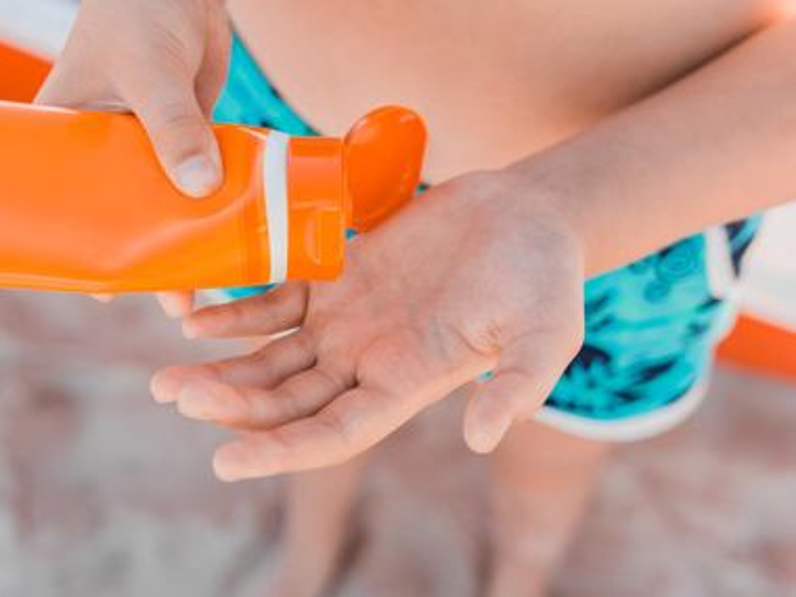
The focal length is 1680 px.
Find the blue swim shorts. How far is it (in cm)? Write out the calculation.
Location: (621, 304)
Edge pixels: (223, 95), (709, 371)
Apparent span = sqrt((709 - 223)^2 + (371 - 95)^2) = 559 px
True span: about 20.0 cm
Distance = focal length * true span / apparent span = 1680 * 20.0 / 559 = 60.1 cm
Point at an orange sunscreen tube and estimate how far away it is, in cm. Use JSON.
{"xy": [82, 200], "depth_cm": 48.7}
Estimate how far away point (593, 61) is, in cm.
53.8
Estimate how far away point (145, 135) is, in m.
0.498
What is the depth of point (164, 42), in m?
0.520
